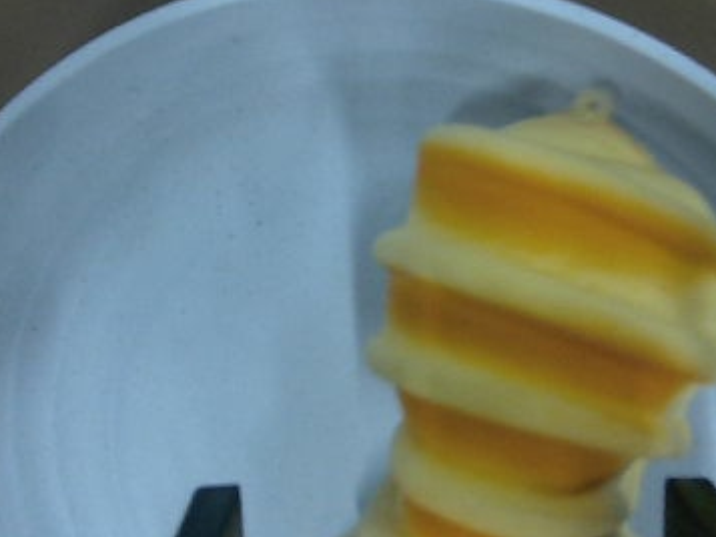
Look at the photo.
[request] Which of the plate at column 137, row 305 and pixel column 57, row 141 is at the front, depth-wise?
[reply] Pixel column 57, row 141.
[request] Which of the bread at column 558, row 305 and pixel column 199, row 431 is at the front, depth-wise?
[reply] The bread at column 558, row 305.
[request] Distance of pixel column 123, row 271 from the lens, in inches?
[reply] 7.7 inches.
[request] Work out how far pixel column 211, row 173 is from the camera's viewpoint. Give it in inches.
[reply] 7.4 inches.
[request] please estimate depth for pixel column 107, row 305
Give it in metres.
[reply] 0.199 metres.
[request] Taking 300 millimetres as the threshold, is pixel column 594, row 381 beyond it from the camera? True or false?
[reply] False.
